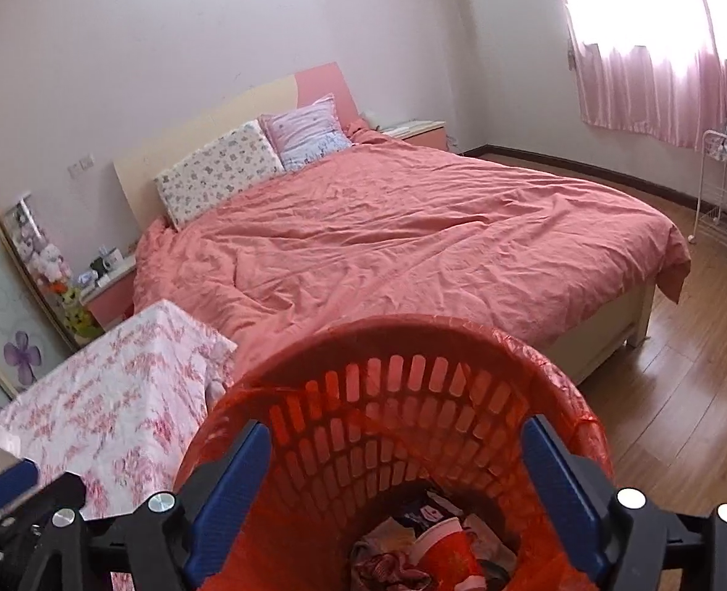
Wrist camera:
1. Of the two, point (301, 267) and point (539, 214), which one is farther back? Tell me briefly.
It would be point (301, 267).
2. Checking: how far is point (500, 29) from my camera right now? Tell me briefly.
2.10 m from the camera.
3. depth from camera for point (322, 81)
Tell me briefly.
Its depth is about 2.10 m.
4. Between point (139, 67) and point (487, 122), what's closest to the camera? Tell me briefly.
Pretty sure it's point (139, 67).
